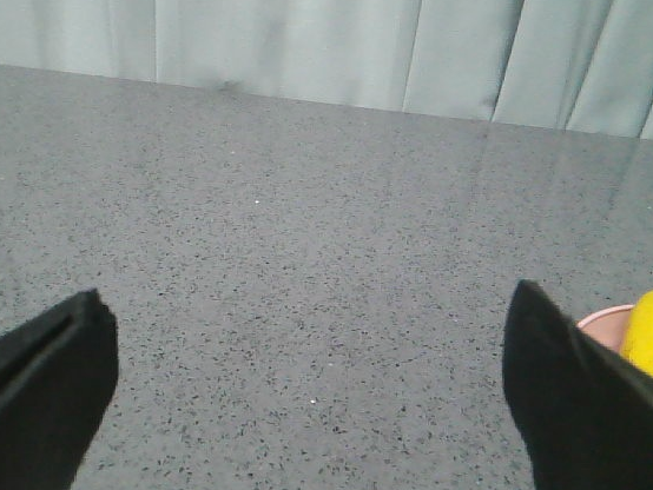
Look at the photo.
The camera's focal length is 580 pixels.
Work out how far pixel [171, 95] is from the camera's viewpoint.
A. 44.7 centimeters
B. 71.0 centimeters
B.
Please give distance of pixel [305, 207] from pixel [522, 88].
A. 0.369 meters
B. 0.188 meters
A.
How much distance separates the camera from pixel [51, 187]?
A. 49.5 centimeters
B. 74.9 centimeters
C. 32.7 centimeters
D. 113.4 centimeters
A.
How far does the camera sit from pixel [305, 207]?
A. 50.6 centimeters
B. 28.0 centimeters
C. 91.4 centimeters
A.
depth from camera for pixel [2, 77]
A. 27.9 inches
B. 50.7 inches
A.
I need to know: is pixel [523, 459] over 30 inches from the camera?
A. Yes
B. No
B.
